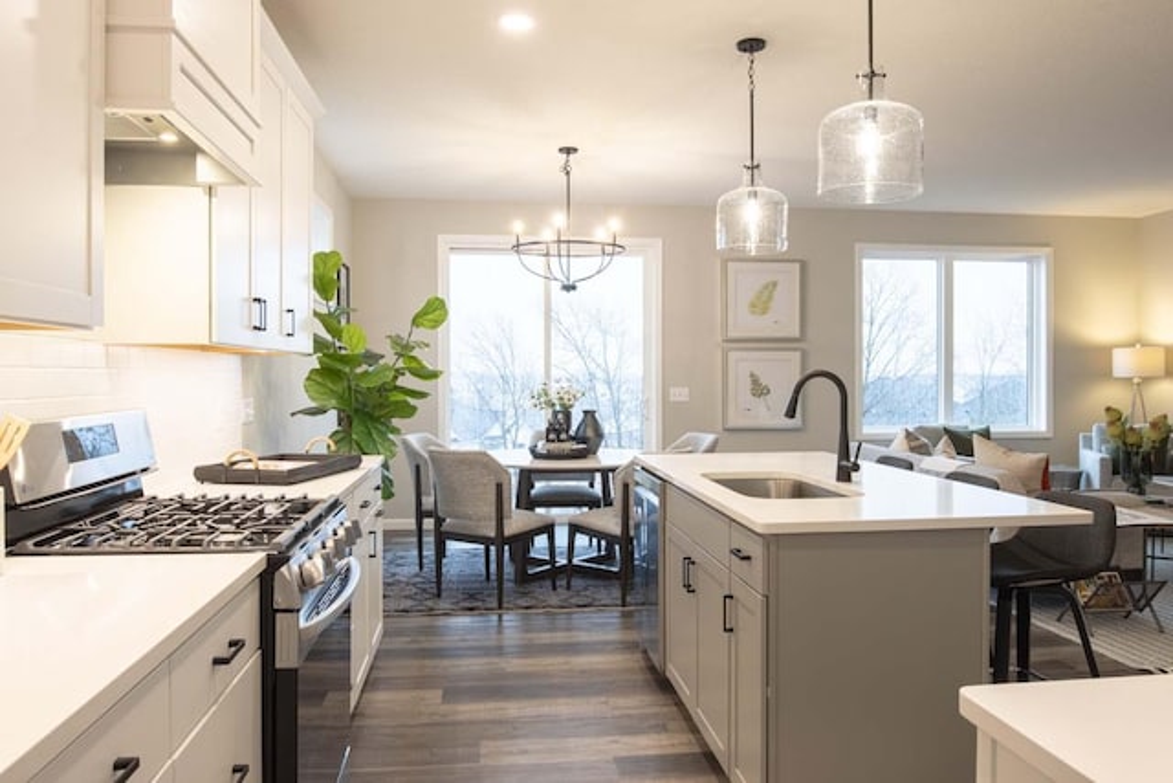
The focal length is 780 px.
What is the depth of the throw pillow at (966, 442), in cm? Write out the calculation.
Edge pixels: (943, 431), (990, 432)
Physical span ≈ 38.7 cm
Span in pixels = sqrt((990 - 943)^2 + (432 - 431)^2) = 47 px
Distance from the camera = focal length * physical span / span in pixels = 780 * 38.7 / 47 = 642.3 cm
